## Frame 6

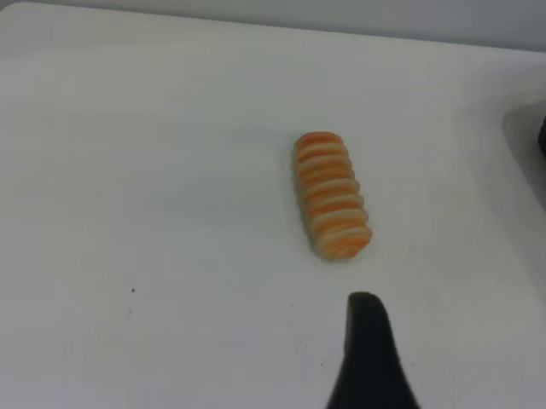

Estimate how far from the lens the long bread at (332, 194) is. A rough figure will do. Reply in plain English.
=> The estimated depth of the long bread at (332, 194) from the camera is 21 inches.
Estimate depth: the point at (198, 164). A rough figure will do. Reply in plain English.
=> The point at (198, 164) lies at roughly 23 inches from the camera.
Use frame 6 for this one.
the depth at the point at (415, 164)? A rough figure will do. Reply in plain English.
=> The point at (415, 164) is at a depth of 24 inches.
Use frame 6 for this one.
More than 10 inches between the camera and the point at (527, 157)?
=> yes
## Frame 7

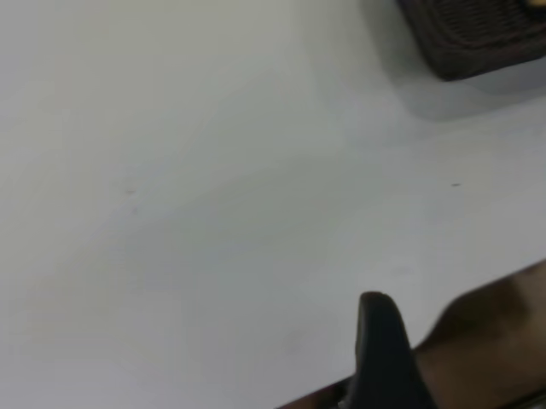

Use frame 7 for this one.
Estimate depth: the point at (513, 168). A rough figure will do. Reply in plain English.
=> The distance between the lens and the point at (513, 168) is 18 inches.
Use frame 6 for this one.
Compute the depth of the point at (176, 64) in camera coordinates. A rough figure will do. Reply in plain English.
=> Along the camera's viewing axis, the point at (176, 64) is 25 inches out.
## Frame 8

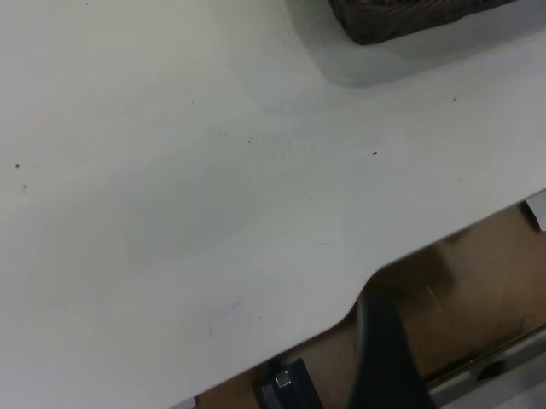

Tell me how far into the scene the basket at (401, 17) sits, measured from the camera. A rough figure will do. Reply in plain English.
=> Seen from the camera, the basket at (401, 17) lies at a depth of 15 inches.
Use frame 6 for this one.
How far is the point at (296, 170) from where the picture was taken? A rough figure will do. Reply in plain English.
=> The distance from the camera to the point at (296, 170) is 23 inches.
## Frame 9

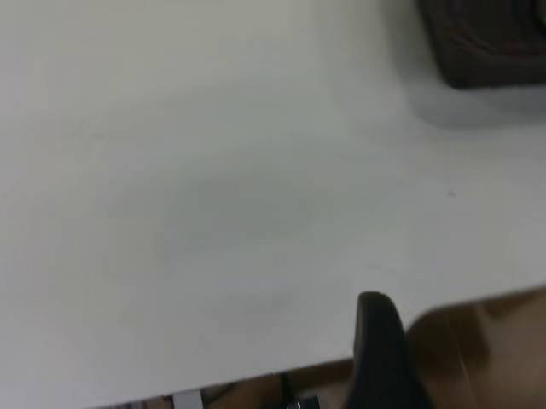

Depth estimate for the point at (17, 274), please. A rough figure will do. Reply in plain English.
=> The point at (17, 274) appears at a camera distance of 17 inches.
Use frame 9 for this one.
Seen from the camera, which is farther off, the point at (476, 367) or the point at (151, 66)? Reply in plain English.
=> Ranking the point at (476, 367) and the point at (151, 66) by depth, the farther comes out as the point at (476, 367).
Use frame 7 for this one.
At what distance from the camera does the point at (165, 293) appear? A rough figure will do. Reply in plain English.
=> The point at (165, 293) appears at a camera distance of 18 inches.
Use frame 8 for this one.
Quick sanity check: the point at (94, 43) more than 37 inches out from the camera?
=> no
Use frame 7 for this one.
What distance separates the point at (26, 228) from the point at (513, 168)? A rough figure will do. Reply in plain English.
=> The distance separating the point at (26, 228) and the point at (513, 168) is roughly 17 inches.
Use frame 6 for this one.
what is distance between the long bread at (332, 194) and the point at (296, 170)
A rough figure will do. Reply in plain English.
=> Measured point to point, the long bread at (332, 194) and the point at (296, 170) are 3 inches apart.
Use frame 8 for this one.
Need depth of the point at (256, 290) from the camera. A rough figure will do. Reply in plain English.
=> From where the picture was taken, the point at (256, 290) is about 16 inches away.
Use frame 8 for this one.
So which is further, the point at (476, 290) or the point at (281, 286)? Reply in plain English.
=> Comparing how far the point at (476, 290) and the point at (281, 286) are from the camera, the farther is the point at (476, 290).
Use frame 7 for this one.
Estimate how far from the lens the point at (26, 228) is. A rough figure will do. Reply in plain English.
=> The z-distance from the camera to the point at (26, 228) is 19 inches.
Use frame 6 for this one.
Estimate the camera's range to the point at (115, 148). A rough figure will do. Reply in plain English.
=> The camera's distance to the point at (115, 148) comes out to 23 inches.
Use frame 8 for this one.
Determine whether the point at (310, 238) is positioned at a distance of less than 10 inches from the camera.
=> no
